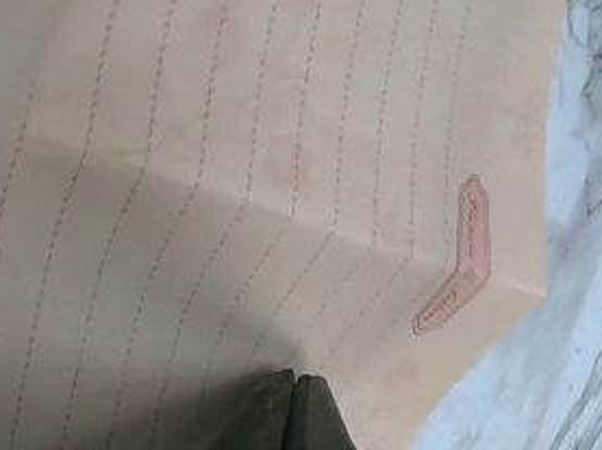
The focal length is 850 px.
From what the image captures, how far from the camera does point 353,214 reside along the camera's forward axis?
0.149m

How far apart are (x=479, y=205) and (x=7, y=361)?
3.96 inches

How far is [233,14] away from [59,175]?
34 millimetres

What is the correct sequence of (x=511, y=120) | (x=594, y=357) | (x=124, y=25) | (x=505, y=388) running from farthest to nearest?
(x=594, y=357) → (x=505, y=388) → (x=511, y=120) → (x=124, y=25)

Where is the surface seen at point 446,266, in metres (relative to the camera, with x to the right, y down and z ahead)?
(0.029, 0.008, 0.170)

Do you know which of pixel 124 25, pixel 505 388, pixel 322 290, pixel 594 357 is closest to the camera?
pixel 124 25

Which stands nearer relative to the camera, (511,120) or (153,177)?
(153,177)

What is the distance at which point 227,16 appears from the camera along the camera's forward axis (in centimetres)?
12.3

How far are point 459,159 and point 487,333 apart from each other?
0.044 metres

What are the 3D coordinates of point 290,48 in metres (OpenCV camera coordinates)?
(-0.002, -0.027, 0.133)

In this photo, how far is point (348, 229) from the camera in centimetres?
14.8

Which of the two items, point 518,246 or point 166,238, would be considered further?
point 518,246

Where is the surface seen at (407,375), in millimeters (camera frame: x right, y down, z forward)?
(22, 31, 176)

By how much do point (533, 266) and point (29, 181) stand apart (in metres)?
0.122

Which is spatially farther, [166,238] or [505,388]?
[505,388]

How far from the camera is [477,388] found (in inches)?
7.83

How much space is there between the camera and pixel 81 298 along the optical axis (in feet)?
0.390

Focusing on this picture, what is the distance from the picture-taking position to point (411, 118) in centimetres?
15.6

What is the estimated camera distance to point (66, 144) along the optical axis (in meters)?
0.111

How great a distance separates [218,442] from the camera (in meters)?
0.107

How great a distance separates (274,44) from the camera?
0.130 meters
